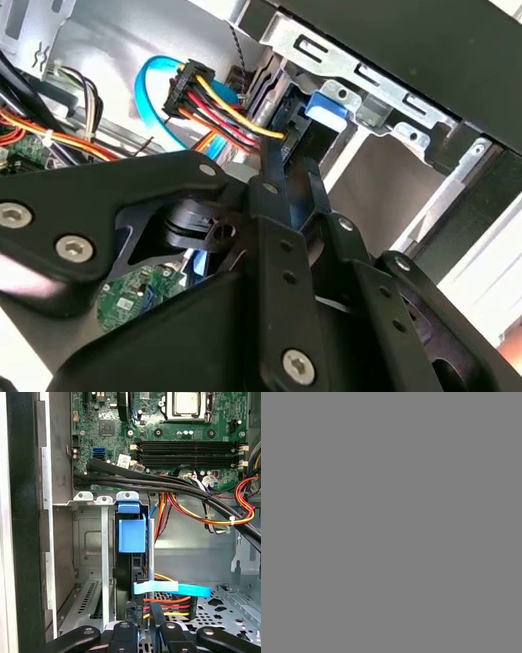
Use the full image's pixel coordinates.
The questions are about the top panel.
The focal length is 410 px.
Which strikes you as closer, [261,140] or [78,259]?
[78,259]

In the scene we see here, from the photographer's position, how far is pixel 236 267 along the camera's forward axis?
97 millimetres

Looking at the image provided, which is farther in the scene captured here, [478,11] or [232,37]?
[232,37]

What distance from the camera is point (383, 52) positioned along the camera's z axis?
0.141 metres

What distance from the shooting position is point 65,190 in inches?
3.10

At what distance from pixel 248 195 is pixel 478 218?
4.40 inches

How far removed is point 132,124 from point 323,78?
0.694ft

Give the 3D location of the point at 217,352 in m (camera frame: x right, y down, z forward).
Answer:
(-0.007, 0.026, 0.067)

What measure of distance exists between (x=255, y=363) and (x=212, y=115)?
0.098 metres

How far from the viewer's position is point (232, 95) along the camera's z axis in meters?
0.212

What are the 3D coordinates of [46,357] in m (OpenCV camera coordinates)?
(-0.033, 0.025, 0.061)

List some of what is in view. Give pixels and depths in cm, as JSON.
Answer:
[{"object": "disk", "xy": [327, 110], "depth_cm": 16.1}]

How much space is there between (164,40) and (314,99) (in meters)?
0.182

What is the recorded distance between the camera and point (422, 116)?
15.7 centimetres

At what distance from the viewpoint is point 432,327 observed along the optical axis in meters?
0.102

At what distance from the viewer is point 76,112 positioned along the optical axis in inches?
12.28

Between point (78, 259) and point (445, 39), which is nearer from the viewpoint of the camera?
point (78, 259)

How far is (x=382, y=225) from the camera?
0.776 ft
